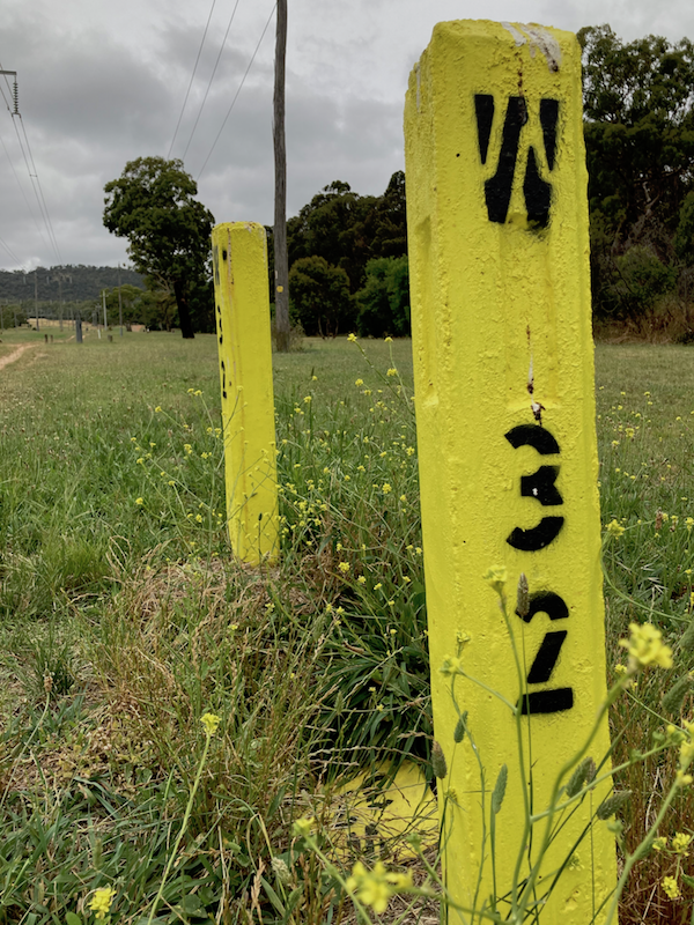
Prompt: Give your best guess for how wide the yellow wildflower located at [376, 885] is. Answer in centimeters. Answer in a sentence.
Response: The breadth of the yellow wildflower located at [376, 885] is about 2.4 cm.

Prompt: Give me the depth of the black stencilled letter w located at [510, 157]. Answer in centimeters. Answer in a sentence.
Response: The distance from the camera to the black stencilled letter w located at [510, 157] is 55.5 cm.

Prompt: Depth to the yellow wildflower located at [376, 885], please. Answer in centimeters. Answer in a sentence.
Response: The camera is separated from the yellow wildflower located at [376, 885] by 33.8 cm.

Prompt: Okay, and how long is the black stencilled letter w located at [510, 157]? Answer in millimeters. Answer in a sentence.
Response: The length of the black stencilled letter w located at [510, 157] is about 79 mm.

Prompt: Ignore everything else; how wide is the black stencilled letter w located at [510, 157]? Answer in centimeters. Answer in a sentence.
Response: The black stencilled letter w located at [510, 157] is roughly 4.4 cm across.

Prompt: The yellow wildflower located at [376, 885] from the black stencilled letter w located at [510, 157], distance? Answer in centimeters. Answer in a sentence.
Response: The distance from the yellow wildflower located at [376, 885] to the black stencilled letter w located at [510, 157] is 41.4 cm.

